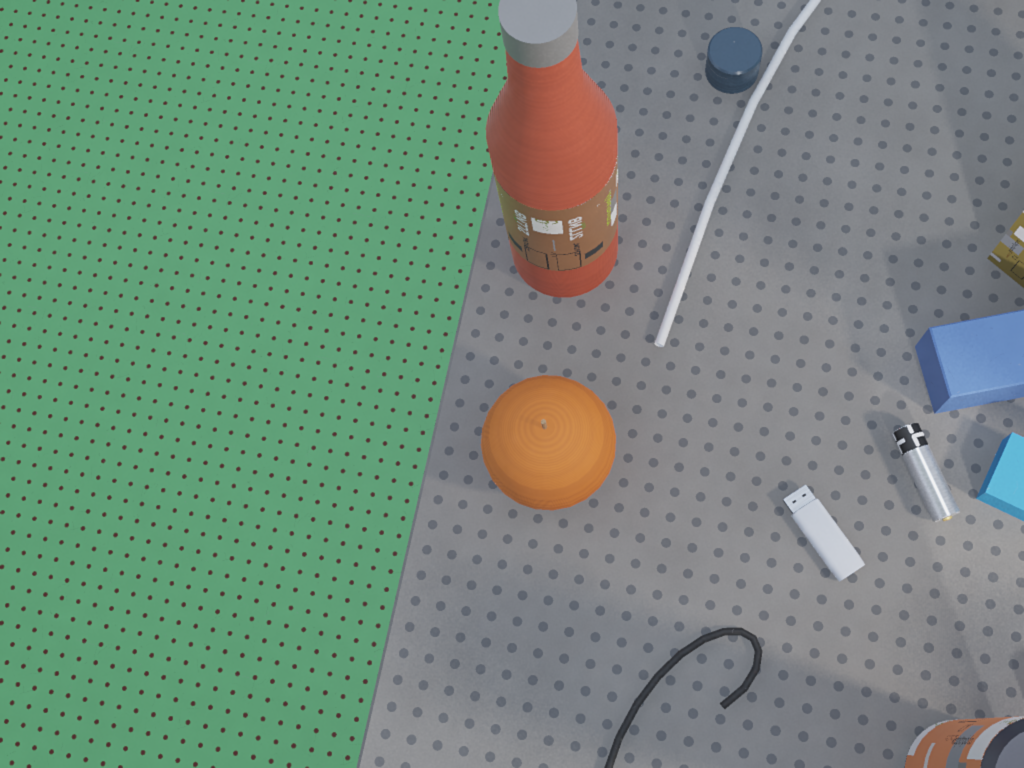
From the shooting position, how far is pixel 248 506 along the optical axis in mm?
1340

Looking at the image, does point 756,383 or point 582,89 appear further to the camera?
point 756,383

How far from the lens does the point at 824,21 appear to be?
27.49 inches

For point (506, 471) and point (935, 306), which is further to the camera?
point (935, 306)

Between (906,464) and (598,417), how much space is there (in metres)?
0.165

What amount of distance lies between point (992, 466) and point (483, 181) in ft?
2.991

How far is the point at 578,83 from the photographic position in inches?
19.29

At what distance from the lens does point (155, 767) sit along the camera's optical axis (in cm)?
126.7

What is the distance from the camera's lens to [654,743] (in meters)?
0.592

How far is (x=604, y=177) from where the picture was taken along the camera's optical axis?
0.547m

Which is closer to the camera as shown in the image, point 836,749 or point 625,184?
point 836,749

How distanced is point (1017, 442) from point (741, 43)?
0.265 metres

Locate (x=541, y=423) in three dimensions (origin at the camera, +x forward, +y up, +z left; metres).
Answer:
(0.568, -0.019, -0.014)

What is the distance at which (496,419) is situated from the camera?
23.24 inches

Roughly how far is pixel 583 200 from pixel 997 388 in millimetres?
232

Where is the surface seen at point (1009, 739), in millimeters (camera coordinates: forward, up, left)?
(454, -136, -190)

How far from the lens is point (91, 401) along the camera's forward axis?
1.392 metres
